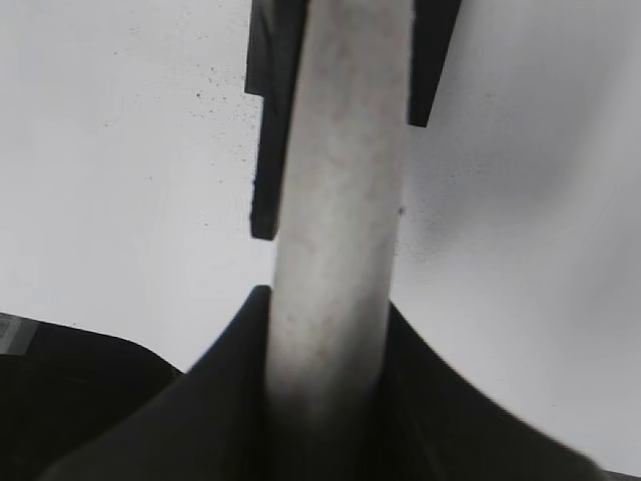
distant one of pixel (331, 332), pixel (424, 47): pixel (424, 47)
distant one of pixel (486, 33), pixel (527, 190): pixel (527, 190)
pixel (618, 212) depth (from camera): 8.6 inches
measured depth of pixel (108, 155): 9.2 inches
3D dist pixel (108, 155) to pixel (527, 190): 7.6 inches
estimated 3D distance, pixel (424, 47) to pixel (331, 332): 5.5 inches
depth of pixel (451, 113): 8.1 inches
